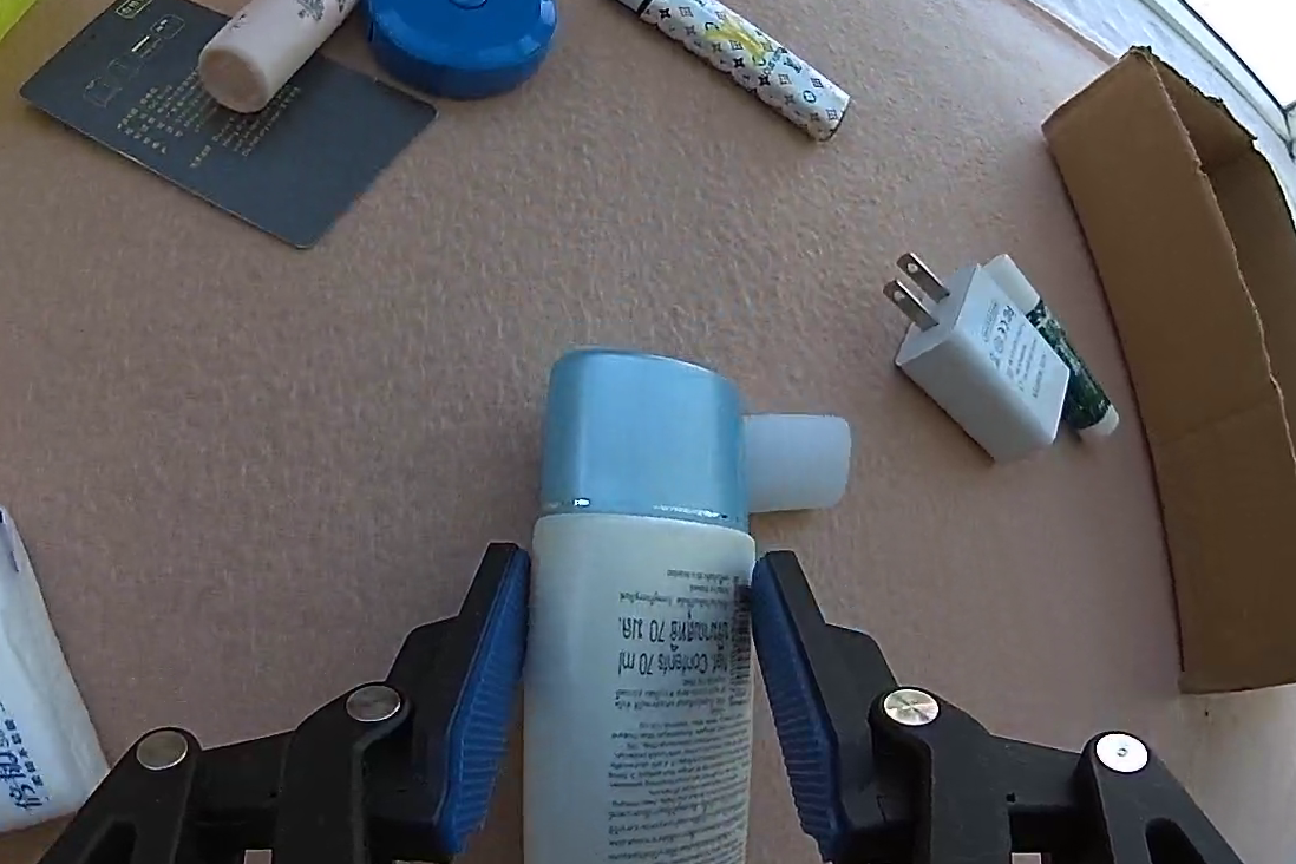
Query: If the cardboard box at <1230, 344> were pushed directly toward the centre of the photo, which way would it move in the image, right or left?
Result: left
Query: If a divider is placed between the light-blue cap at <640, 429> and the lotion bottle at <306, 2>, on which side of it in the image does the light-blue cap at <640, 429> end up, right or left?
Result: right
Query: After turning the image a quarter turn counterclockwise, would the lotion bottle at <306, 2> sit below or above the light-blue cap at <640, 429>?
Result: below
